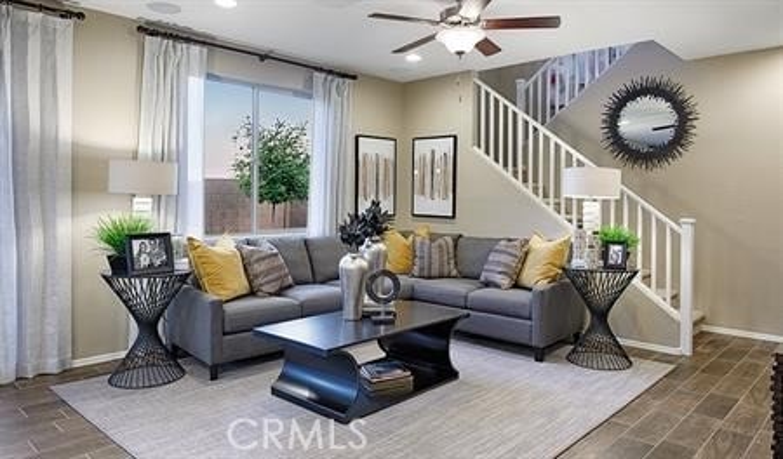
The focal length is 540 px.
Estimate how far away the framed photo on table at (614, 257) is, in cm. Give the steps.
Opposite edges: (601, 253), (630, 253)
Real size: about 23.6 cm
Size in pixels = 630 - 601 = 29 px
Depth = focal length * real size / size in pixels = 540 * 23.6 / 29 = 439.4 cm
